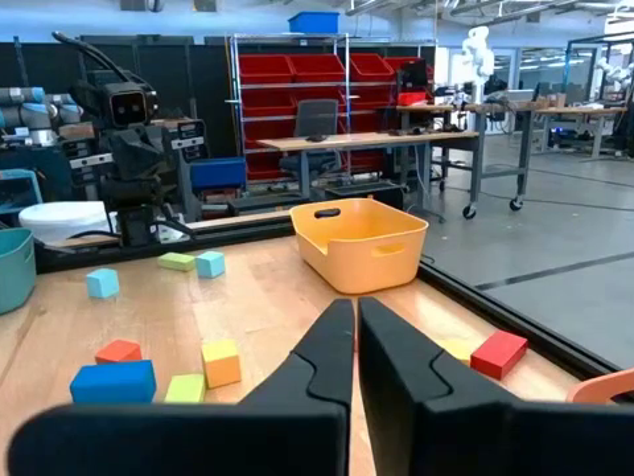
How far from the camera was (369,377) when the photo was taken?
0.085 meters

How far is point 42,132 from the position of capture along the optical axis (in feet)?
8.043

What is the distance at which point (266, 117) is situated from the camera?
12.998 feet

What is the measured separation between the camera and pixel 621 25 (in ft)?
15.960

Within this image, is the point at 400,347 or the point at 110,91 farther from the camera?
the point at 110,91

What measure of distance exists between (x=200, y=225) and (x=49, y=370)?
454mm

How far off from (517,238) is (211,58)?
9.916ft

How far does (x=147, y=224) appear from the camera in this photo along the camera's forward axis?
71.2cm

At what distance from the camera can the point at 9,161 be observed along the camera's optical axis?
94.06 inches

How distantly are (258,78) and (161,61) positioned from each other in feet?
2.948

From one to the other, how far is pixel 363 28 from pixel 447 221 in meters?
2.508

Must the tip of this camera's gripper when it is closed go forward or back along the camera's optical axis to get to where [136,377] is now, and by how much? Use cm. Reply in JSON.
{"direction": "forward", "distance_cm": 24.7}

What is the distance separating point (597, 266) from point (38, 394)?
9.696ft

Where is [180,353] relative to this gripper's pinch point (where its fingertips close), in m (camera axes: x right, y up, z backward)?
(-0.149, -0.100, -0.330)

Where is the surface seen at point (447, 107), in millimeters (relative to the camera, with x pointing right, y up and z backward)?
(1097, 1097, -3647)

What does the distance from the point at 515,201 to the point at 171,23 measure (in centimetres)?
380.5

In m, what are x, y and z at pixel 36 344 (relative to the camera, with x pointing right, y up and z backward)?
(-0.309, -0.117, -0.465)

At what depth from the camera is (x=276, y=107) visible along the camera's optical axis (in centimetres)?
396.2

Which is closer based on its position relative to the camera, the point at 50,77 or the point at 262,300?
the point at 262,300

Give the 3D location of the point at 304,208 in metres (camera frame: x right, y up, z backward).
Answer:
(-0.020, 0.047, -0.683)

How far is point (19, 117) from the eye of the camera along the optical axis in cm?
246.2

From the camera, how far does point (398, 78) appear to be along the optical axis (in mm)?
4170

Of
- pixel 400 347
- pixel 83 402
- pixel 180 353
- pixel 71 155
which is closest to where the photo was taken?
pixel 400 347

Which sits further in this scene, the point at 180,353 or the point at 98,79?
the point at 98,79

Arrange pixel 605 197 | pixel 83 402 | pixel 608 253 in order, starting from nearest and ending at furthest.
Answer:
1. pixel 83 402
2. pixel 608 253
3. pixel 605 197

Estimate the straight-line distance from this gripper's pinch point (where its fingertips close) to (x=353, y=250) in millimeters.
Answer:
412

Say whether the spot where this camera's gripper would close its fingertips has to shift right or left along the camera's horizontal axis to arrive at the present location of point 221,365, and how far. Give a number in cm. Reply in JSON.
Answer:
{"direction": "left", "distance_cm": 9.4}
